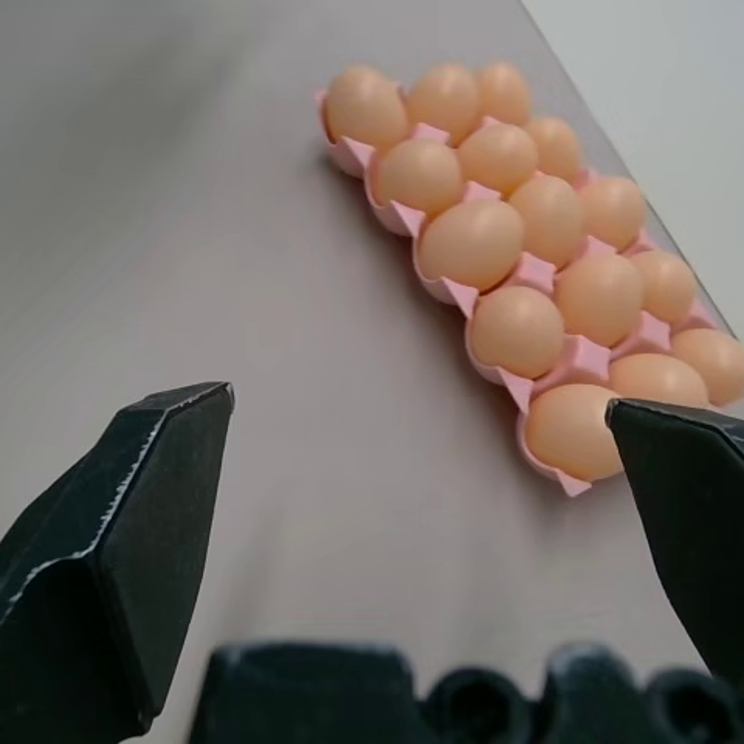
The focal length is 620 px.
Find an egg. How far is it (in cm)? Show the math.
Pixel: (566, 433)
Edges: (567, 385), (575, 476)
Apparent span = sqrt((575 - 567)**2 + (476 - 385)**2) = 91 px
Real span ~ 3.6 cm
Distance from the camera = focal length * real span / apparent span = 620 * 3.6 / 91 = 24.5 cm
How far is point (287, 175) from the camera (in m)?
0.31
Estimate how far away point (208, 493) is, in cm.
9.2
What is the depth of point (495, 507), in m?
0.24
